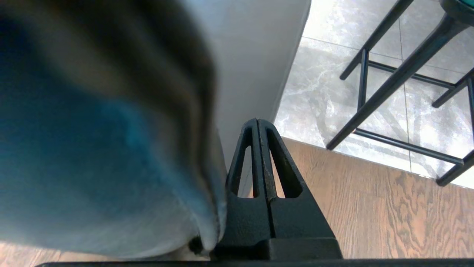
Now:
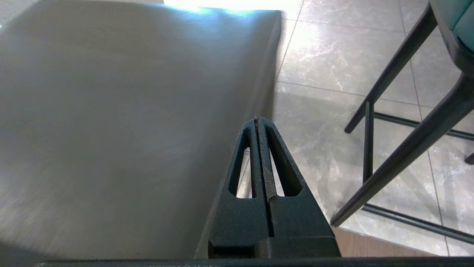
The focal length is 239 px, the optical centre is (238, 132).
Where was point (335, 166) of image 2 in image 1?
[331, 106]
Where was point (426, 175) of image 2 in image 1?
[401, 114]
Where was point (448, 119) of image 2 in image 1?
[429, 51]
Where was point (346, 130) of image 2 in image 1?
[340, 77]
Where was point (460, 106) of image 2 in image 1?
[438, 40]
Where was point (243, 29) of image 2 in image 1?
out of view
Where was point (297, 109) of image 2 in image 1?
[300, 58]
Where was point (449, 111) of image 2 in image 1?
[430, 45]
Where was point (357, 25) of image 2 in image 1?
out of view
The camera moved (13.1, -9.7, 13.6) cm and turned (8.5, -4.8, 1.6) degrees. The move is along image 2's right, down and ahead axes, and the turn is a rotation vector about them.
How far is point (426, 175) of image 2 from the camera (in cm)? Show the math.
Same point in image 1: (401, 114)
Lens distortion: small
Without the rotation = (401, 114) rotated by (-8.5, 4.8, -1.6) degrees = (432, 144)
Parallax in y = 144 - 175 = -31 px
Pixels from centre = 144 - 132 = 12 px
Depth = (focal length × move down - pixels from centre × move ahead) / parallax = (239 × (-9.7) - 12 × 13.6) / (-31) = (-2318.3 - 163.2) / (-31) = -2481.5 / (-31) = 80.0 cm
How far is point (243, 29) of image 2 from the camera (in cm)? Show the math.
Same point in image 1: out of view, so can't triangulate
Estimated depth ≈ 31.7 cm
